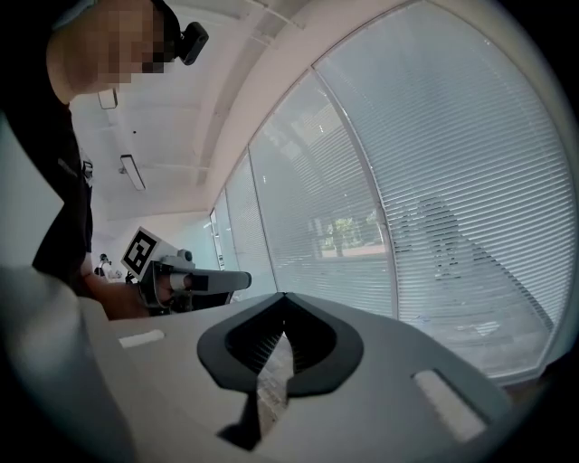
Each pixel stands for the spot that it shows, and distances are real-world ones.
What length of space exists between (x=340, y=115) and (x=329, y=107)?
12.0 centimetres

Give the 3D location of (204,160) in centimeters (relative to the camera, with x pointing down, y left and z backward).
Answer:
(-148.6, 186.2, -252.7)

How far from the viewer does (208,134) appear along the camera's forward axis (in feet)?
6.504

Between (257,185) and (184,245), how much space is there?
119.31 inches

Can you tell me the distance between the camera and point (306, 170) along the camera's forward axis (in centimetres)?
90.4

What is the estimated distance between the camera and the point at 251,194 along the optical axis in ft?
4.915

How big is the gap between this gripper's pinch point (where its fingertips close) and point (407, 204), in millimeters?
681

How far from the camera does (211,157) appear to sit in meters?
2.548

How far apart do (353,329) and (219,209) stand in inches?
115.74

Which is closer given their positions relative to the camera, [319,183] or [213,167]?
[319,183]

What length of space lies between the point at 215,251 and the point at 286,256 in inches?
117.46

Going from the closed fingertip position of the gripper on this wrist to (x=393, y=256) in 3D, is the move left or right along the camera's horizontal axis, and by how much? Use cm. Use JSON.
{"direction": "right", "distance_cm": 50.7}

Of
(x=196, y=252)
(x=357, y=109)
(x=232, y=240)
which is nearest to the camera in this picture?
(x=357, y=109)

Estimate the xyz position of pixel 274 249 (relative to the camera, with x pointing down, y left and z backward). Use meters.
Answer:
(0.195, 0.143, -1.291)

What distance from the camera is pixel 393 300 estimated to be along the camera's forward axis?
1.865 feet

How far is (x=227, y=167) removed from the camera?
1950 mm

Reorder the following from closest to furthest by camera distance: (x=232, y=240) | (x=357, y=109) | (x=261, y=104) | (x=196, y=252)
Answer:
(x=357, y=109) < (x=261, y=104) < (x=232, y=240) < (x=196, y=252)

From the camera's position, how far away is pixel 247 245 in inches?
68.21

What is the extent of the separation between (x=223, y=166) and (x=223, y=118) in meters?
0.836

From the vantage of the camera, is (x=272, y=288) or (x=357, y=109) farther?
(x=272, y=288)

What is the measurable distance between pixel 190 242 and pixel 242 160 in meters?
2.783

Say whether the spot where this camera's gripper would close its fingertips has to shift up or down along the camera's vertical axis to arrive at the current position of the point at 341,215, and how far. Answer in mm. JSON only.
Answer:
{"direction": "up", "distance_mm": 128}

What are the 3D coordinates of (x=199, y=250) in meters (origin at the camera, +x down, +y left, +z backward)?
(0.584, 2.362, -3.203)

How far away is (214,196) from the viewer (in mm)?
2666

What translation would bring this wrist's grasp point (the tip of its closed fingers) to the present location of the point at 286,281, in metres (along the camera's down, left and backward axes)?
(0.438, 0.023, -1.114)

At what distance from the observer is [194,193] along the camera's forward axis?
3.225 meters

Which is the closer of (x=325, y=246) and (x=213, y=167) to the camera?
(x=325, y=246)
